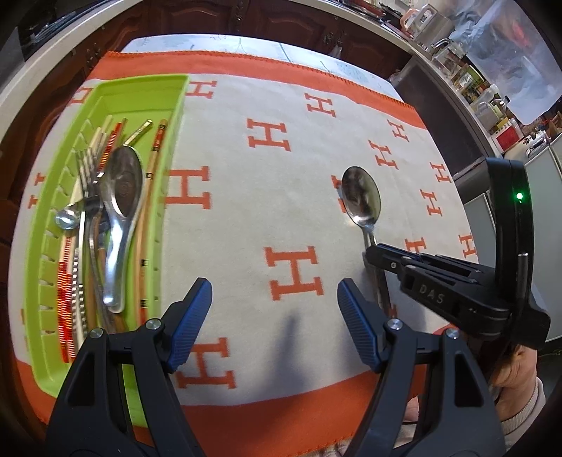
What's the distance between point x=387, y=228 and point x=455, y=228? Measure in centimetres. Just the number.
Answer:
19.4
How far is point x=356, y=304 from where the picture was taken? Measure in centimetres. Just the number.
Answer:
9.1
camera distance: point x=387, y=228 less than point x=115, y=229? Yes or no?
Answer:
no
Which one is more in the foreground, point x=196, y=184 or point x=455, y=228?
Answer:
point x=196, y=184
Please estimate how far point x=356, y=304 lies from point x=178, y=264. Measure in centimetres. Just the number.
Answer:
13.1
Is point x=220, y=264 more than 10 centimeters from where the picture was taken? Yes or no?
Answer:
yes
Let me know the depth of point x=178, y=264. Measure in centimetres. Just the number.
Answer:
15.6
